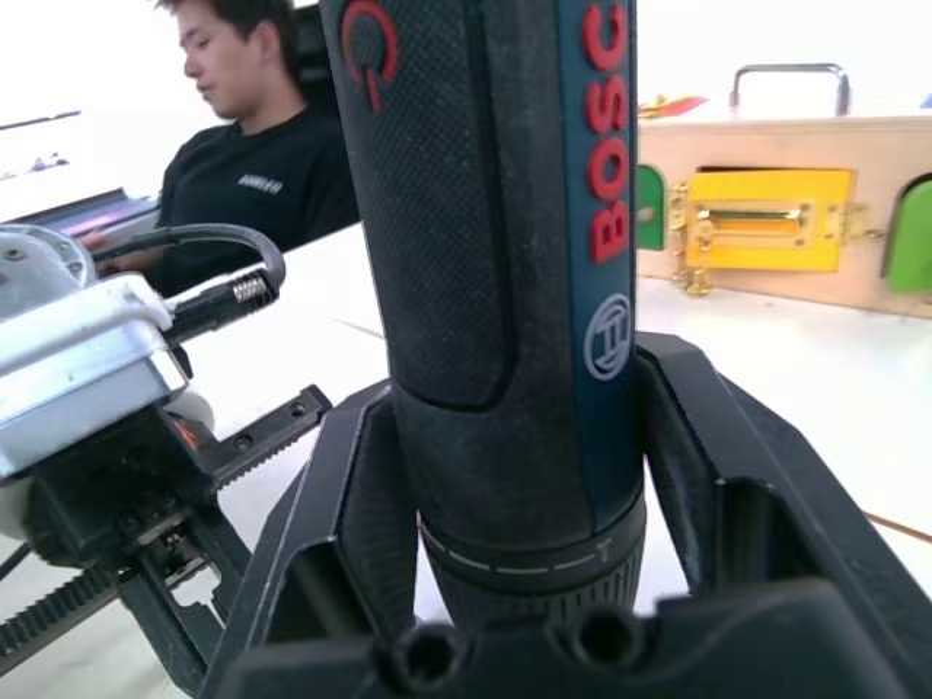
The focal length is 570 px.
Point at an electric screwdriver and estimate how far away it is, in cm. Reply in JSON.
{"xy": [487, 109], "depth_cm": 5.6}
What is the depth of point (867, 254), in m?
0.360
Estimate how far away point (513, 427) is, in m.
0.069
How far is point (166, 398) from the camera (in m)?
0.122
